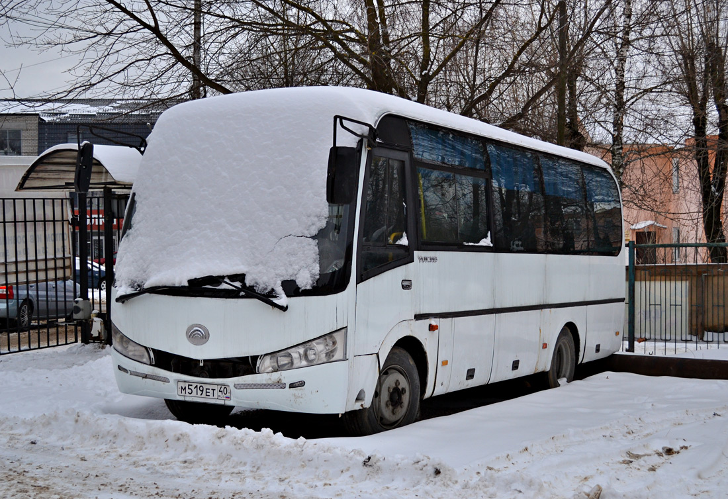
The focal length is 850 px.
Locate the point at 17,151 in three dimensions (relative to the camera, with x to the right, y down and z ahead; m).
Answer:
(-17.26, -4.86, 42.56)

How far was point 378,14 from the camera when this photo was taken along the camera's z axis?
665 inches

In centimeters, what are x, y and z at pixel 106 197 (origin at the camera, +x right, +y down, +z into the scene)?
(-380, -77, 1261)

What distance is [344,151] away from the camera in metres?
6.76

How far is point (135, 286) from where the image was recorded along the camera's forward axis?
24.4 ft

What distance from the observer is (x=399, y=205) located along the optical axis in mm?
7766

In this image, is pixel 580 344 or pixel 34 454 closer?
pixel 34 454

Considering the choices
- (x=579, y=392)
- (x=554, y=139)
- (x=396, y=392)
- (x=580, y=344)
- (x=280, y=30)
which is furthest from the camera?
(x=554, y=139)

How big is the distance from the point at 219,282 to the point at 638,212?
2017cm

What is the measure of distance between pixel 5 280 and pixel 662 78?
14691mm

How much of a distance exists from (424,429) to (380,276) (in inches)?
53.6

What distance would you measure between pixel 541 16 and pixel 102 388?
1159 cm

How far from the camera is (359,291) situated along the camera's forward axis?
703 cm

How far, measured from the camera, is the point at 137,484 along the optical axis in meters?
5.62

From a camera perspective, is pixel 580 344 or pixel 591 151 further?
pixel 591 151

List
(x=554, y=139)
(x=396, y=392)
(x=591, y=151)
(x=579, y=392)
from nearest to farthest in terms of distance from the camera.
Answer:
(x=396, y=392)
(x=579, y=392)
(x=554, y=139)
(x=591, y=151)

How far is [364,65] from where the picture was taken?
1636 cm

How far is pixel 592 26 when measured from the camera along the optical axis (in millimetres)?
17109

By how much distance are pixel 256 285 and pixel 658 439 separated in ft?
11.9

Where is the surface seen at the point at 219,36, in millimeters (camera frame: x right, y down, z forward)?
(-2654, -3904, 15680)

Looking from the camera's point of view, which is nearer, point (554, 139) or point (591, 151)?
point (554, 139)

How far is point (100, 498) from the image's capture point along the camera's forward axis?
529cm

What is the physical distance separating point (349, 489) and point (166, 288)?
2567 mm
